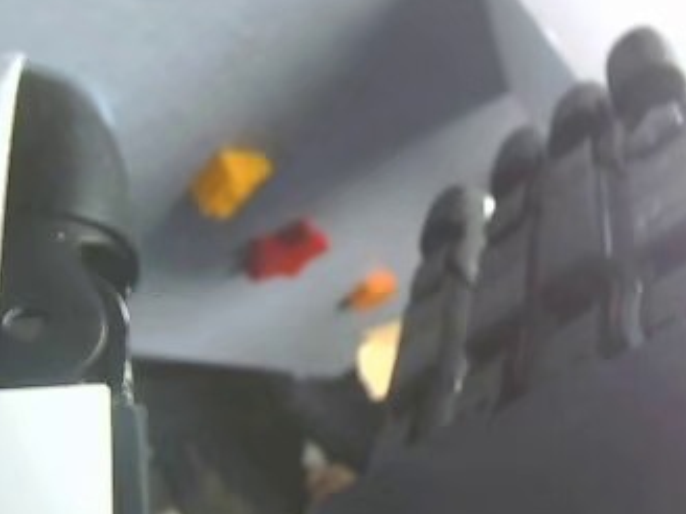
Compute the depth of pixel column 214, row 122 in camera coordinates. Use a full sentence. Looking through the camera, pixel column 214, row 122 is about 36.1 cm away.
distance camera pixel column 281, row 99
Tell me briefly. The depth of pixel column 281, row 99 is 36.8 cm.
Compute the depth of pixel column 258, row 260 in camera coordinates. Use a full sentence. Looking through the camera, pixel column 258, row 260 is about 50.8 cm away.
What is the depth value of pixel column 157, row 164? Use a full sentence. Pixel column 157, row 164 has a depth from the camera of 37.2 cm.
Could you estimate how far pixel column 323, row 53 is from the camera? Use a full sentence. The estimated depth of pixel column 323, row 53 from the camera is 35.0 cm.
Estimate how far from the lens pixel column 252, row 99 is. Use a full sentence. In this image, the depth of pixel column 252, row 99 is roughly 35.8 cm.
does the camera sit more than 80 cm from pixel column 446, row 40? Nope
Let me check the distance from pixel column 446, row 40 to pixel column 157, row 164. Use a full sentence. In the real scene, pixel column 446, row 40 and pixel column 157, row 164 are separated by 16.8 cm, point to point.
